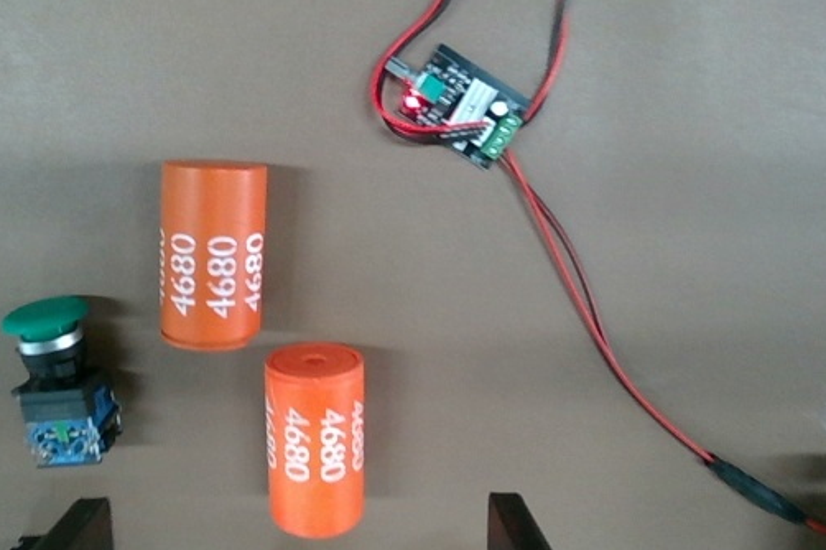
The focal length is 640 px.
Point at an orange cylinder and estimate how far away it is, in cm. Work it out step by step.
Pixel: (213, 200)
Edge pixels: (209, 350), (214, 162)
Apparent span = √((214 − 209)² + (350 − 162)²) = 188 px
Actual span ≈ 8.0 cm
Depth = focal length × actual span / apparent span = 640 × 8.0 / 188 = 27.2 cm
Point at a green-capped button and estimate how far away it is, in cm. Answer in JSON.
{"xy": [40, 320], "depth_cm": 29.3}
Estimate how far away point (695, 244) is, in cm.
30.1
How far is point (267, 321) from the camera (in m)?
0.319
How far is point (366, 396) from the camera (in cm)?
32.5
